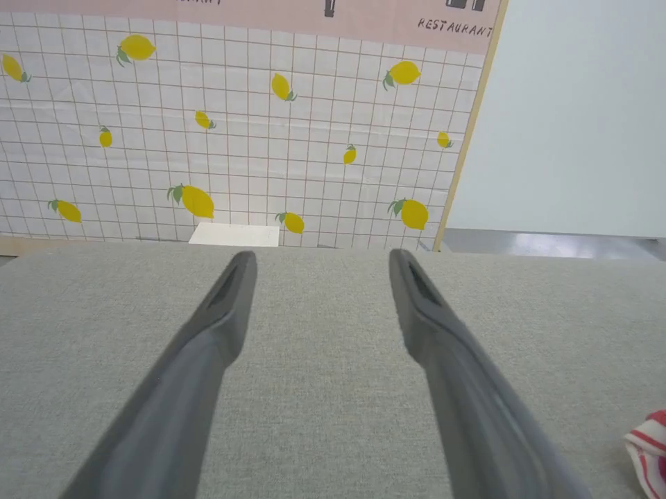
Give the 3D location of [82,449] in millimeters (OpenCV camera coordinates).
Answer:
(-147, 118, 187)

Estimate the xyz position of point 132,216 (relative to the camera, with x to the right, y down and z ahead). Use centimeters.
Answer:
(-54.8, -9.0, 88.0)

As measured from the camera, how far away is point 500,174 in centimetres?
114.7

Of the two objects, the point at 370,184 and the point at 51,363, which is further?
the point at 370,184

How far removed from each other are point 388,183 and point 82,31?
0.781 metres

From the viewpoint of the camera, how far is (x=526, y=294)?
0.382 m

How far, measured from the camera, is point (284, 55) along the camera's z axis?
0.729 meters

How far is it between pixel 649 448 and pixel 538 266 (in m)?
0.272

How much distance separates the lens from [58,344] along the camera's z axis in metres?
0.250

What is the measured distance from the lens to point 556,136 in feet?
3.625

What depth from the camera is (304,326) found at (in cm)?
29.4

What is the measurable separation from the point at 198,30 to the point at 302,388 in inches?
30.09

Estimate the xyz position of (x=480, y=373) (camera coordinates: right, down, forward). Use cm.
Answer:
(3.0, 2.5, 7.1)

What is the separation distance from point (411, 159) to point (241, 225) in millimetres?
489

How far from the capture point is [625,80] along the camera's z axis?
1.038 metres

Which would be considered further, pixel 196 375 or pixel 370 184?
pixel 370 184

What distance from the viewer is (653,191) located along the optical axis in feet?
4.130

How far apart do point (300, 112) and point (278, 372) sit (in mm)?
689

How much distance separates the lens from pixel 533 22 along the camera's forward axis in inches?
36.49

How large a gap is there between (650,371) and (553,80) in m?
1.019

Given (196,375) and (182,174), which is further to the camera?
(182,174)

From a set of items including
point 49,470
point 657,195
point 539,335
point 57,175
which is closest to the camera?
point 49,470

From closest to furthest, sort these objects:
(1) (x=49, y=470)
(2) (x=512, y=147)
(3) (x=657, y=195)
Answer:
(1) (x=49, y=470)
(2) (x=512, y=147)
(3) (x=657, y=195)
